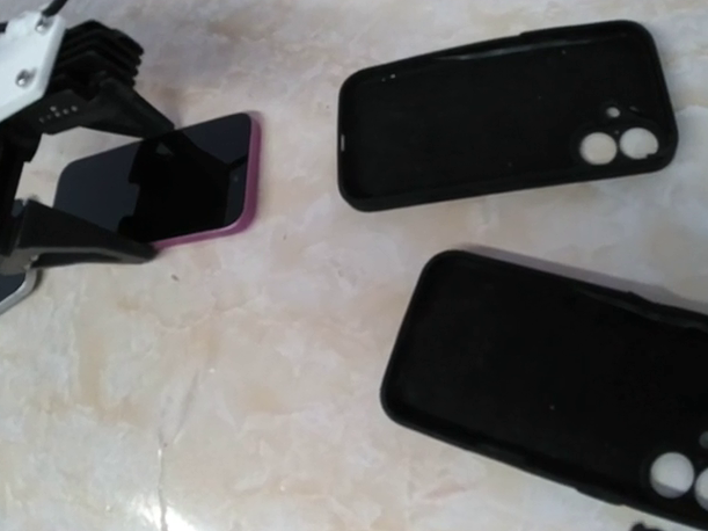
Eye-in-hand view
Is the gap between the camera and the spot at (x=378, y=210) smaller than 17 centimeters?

No.

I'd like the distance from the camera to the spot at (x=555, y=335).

I'd estimate 22.5 centimeters.

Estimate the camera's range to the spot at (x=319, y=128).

The camera is 30.0 centimeters from the spot at (x=319, y=128).

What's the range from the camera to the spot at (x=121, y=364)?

Maybe 30.3 centimeters.

